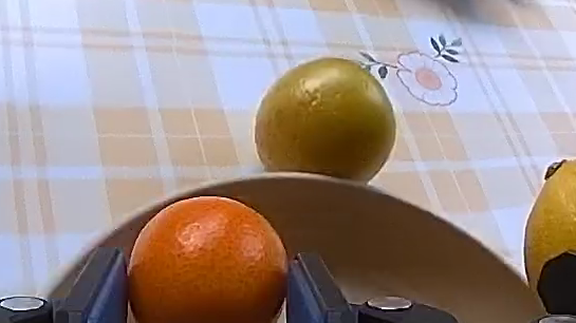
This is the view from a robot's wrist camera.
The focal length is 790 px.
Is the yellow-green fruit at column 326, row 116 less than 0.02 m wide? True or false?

false

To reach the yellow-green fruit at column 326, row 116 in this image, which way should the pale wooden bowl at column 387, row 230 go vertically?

up

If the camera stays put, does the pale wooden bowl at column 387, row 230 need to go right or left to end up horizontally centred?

left

